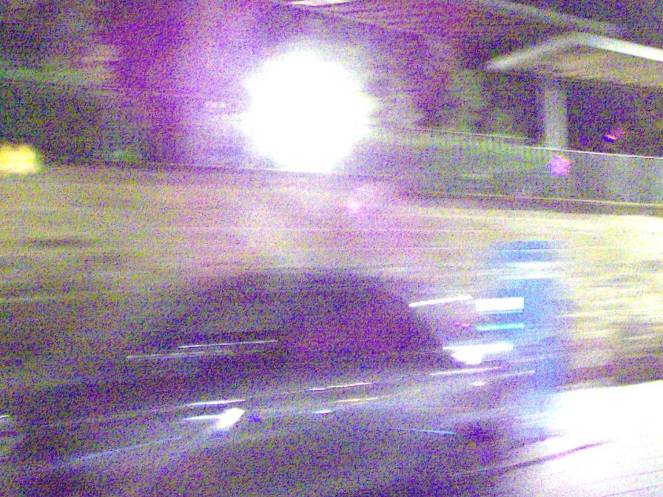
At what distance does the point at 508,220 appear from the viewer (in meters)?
9.34

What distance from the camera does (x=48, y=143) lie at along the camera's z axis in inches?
329

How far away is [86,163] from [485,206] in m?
4.68

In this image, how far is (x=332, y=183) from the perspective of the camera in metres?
8.26

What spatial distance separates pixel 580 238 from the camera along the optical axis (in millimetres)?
9943

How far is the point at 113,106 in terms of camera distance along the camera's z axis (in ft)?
28.7

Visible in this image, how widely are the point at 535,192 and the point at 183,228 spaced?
574 cm

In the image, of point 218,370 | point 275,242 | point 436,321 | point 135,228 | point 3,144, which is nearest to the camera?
point 218,370

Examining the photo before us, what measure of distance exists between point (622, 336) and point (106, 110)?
7414 mm

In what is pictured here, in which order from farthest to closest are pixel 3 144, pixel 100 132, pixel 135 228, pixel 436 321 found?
1. pixel 100 132
2. pixel 135 228
3. pixel 3 144
4. pixel 436 321

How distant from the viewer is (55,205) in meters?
7.06

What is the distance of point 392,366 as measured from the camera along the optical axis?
4.16 meters

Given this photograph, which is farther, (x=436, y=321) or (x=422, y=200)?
(x=422, y=200)

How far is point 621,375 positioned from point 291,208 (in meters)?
5.28

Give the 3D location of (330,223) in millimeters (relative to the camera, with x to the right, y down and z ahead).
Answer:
(11, -265, 8226)

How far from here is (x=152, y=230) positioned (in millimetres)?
7401

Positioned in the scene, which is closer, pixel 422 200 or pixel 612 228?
pixel 422 200

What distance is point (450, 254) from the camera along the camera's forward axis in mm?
8904

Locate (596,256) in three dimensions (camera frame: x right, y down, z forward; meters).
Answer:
(3.81, 0.11, 10.07)

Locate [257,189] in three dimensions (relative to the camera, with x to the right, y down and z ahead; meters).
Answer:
(-0.76, -0.59, 7.89)

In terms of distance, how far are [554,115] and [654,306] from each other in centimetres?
442

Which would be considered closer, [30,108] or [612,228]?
[30,108]

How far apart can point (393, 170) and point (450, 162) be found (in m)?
1.06
